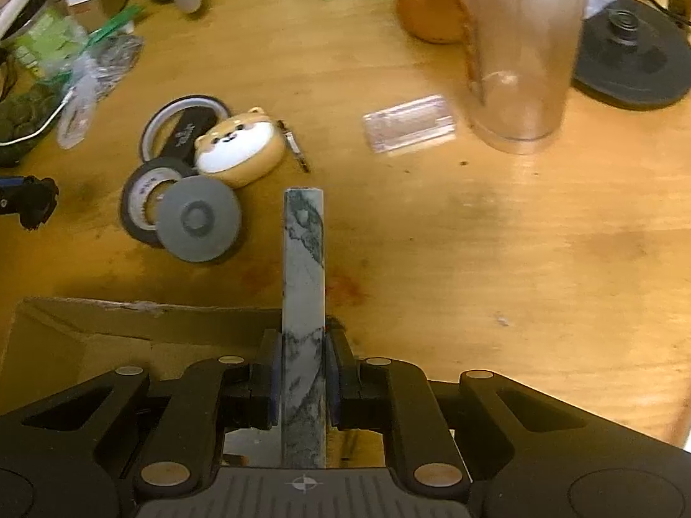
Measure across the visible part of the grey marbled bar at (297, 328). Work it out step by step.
Real size: about 1.1 cm
Opposite edges: (281, 328), (325, 328)
Size in the image = 325 - 281 = 44 px
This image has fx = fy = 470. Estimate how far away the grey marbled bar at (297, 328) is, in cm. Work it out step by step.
Distance = focal length * real size / size in the image = 470 * 1.1 / 44 = 11.8 cm
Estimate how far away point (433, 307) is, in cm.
27.7
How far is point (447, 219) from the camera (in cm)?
30.2
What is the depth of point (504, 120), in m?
0.286
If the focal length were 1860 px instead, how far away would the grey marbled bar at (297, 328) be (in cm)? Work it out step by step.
Distance = focal length * real size / size in the image = 1860 * 1.1 / 44 = 46.5 cm
